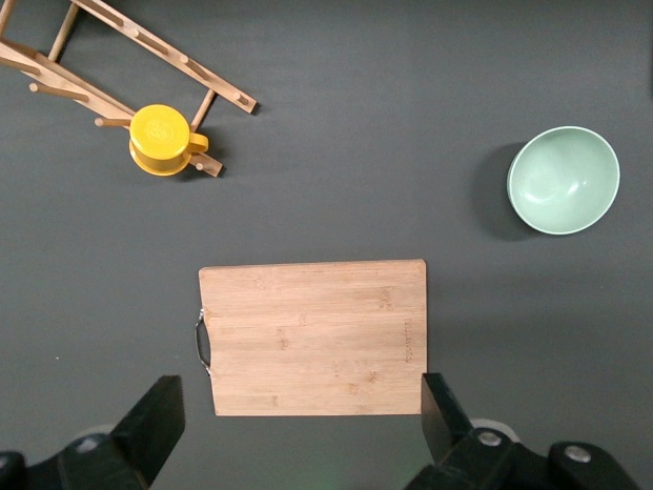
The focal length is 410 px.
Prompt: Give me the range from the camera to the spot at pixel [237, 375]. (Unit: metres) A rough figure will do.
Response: 0.63 metres

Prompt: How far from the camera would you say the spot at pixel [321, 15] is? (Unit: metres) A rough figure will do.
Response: 0.54 metres

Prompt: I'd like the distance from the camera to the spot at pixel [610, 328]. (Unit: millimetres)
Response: 586 millimetres

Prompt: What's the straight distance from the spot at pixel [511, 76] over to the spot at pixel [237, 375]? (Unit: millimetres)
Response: 581 millimetres

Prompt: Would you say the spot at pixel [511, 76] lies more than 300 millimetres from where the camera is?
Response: Yes

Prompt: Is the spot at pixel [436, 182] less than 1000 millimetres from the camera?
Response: Yes

